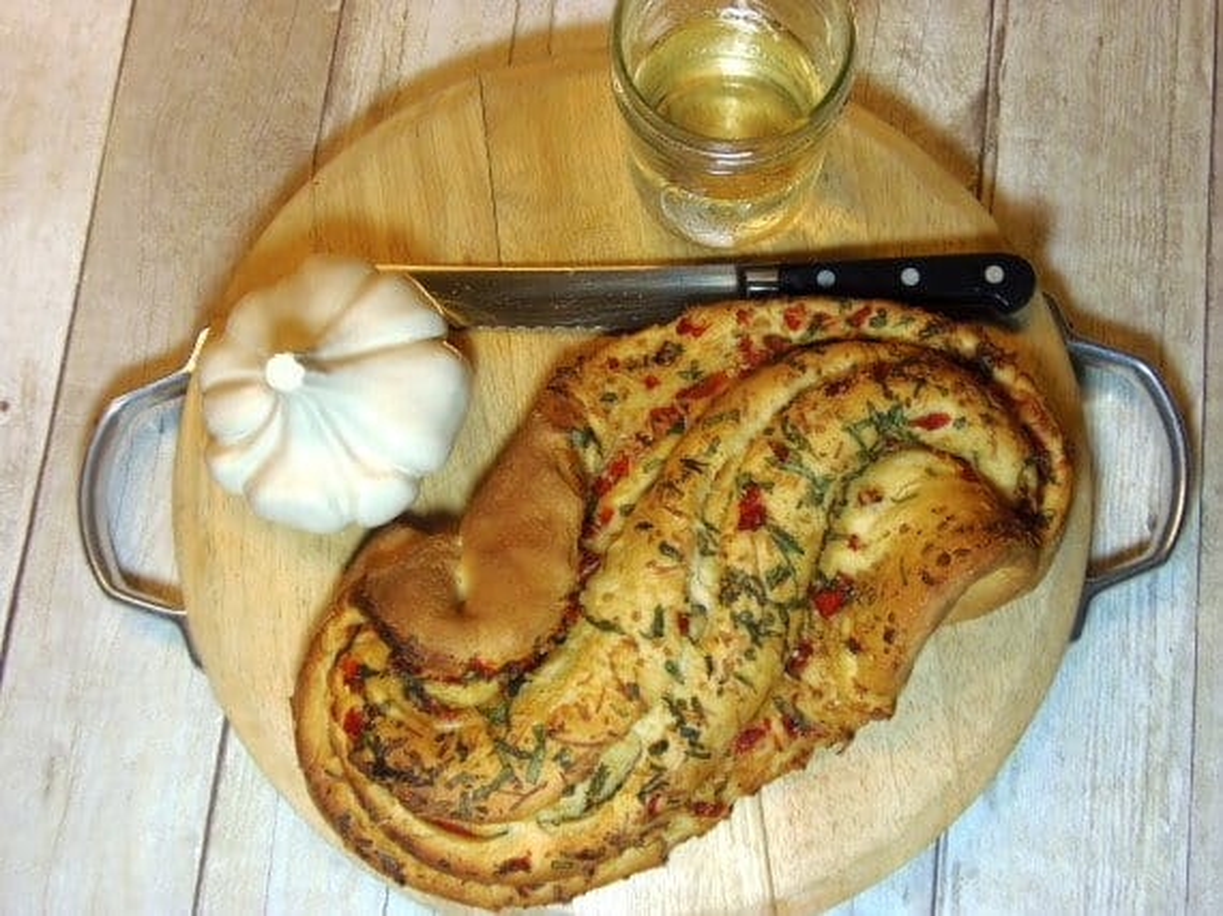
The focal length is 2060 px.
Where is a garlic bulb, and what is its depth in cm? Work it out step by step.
Location: (331, 395)
Edges: (252, 507), (413, 282)
Span in pixels = sqrt((413 - 252)^2 + (507 - 282)^2) = 277 px
True span: about 10.4 cm
Distance from the camera = focal length * true span / span in pixels = 2060 * 10.4 / 277 = 77.3 cm
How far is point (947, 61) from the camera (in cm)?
91.0
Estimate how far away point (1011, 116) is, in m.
0.903
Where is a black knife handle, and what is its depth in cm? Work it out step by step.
Location: (906, 279)
Edges: (743, 277), (1035, 282)
Span in pixels = sqrt((1035 - 743)^2 + (282 - 277)^2) = 292 px
True span: about 11.3 cm
Distance from the camera = focal length * true span / span in pixels = 2060 * 11.3 / 292 = 79.7 cm
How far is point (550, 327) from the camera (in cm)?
82.6
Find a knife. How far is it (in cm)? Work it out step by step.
Location: (715, 284)
Edges: (387, 271), (1030, 277)
Span in pixels = sqrt((1030 - 387)^2 + (277 - 271)^2) = 643 px
True span: about 25.3 cm
Distance from the camera = focal length * true span / span in pixels = 2060 * 25.3 / 643 = 81.1 cm
